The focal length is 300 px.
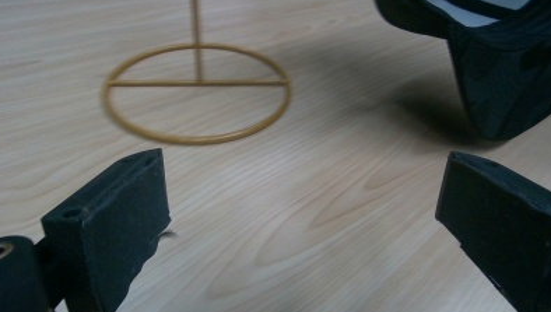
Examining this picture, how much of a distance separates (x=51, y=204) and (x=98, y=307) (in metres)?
0.14

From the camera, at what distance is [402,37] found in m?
0.40

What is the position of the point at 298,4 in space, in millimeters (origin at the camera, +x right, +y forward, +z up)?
(35, 452, 227)

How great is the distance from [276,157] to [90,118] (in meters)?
0.14

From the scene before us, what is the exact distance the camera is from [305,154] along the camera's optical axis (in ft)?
0.71

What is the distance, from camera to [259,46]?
336 millimetres

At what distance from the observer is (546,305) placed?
6.4 cm

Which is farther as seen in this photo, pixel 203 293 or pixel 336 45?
pixel 336 45

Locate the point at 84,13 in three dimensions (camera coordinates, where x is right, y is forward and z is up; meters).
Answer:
(-0.235, 0.366, 0.176)

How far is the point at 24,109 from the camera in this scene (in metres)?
0.23

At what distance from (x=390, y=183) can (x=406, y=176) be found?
0.58 inches

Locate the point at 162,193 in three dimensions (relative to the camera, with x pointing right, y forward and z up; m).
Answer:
(-0.033, 0.089, -0.011)

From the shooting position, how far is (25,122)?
215 mm

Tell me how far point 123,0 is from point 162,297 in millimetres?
417

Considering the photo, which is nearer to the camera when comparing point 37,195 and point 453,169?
point 453,169

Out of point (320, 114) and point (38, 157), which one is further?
point (320, 114)

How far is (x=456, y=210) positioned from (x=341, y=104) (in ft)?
0.63

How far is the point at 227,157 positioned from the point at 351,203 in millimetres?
87

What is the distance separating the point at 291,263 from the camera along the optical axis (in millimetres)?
156

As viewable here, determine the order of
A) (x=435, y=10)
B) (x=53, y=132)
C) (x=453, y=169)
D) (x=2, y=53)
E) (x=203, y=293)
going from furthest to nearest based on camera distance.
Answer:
(x=2, y=53) > (x=53, y=132) > (x=435, y=10) > (x=203, y=293) > (x=453, y=169)

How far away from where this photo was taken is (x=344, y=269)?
0.16 metres

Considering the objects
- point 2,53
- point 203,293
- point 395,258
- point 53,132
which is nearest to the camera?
point 203,293

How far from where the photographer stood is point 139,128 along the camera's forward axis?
0.21 metres
